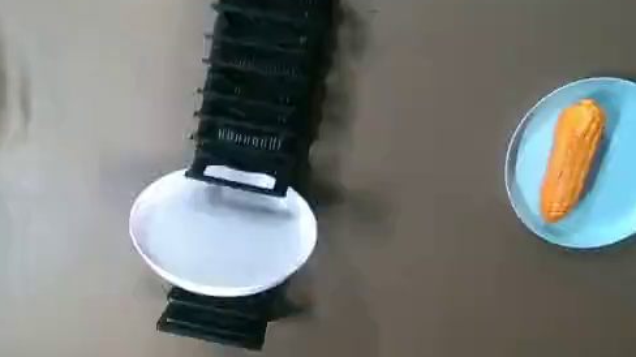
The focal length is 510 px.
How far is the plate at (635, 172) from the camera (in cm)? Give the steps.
Real size ≈ 18.3 cm
Opposite edges: (557, 90), (630, 235)
Size in the image = √((630 - 557)² + (235 - 90)²) = 162 px
Distance = focal length · real size / size in the image = 510 · 18.3 / 162 = 57.6 cm
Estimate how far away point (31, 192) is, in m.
0.608
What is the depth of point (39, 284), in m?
0.634
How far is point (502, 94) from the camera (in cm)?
54.9
